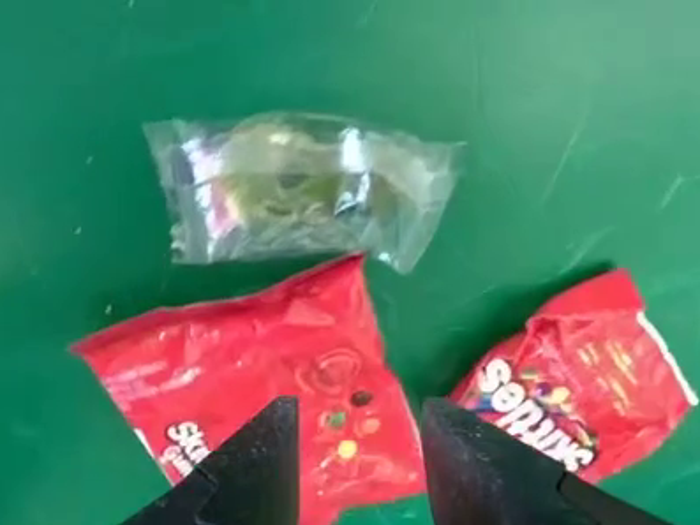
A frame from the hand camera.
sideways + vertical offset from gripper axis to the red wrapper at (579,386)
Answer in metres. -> 0.072 m right; 0.023 m down.
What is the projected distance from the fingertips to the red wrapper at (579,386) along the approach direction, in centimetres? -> 6.2 cm.
